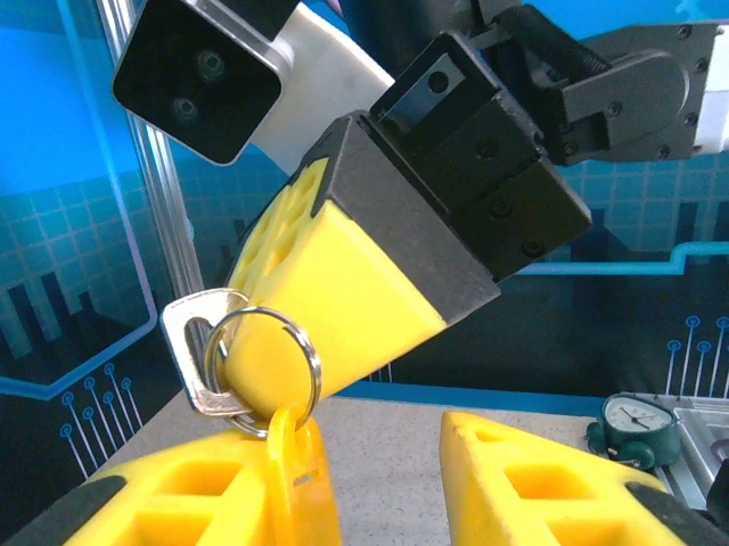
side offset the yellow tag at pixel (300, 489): Left: 1.2 centimetres
